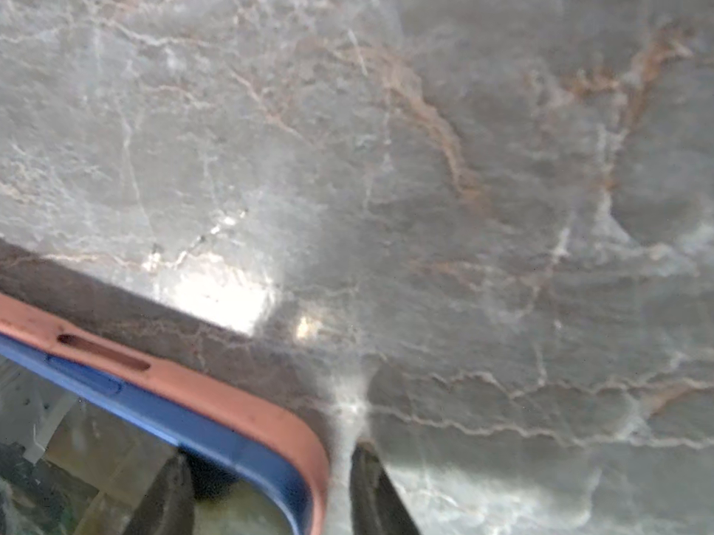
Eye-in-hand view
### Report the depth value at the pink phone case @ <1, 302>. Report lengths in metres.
0.11m

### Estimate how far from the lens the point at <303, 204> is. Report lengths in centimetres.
9cm

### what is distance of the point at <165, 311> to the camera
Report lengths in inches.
4in

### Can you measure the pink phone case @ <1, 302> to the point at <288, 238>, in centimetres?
7cm

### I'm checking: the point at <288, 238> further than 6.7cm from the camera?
yep

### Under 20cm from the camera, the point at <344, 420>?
yep

